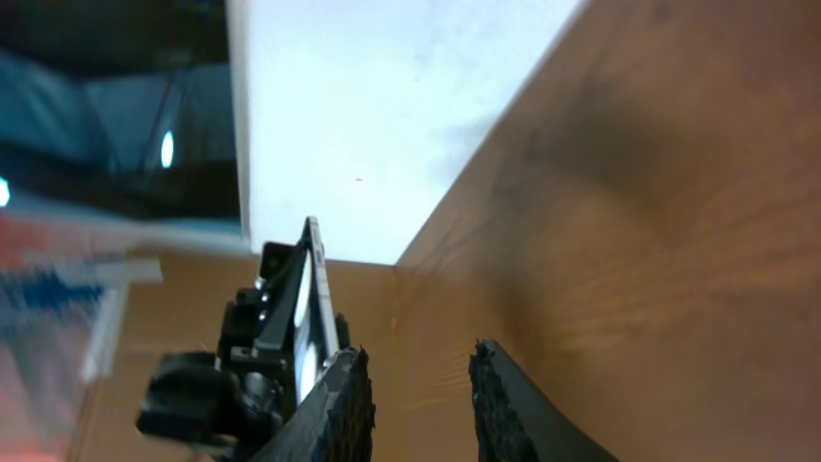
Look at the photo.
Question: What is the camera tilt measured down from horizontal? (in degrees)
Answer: 17 deg.

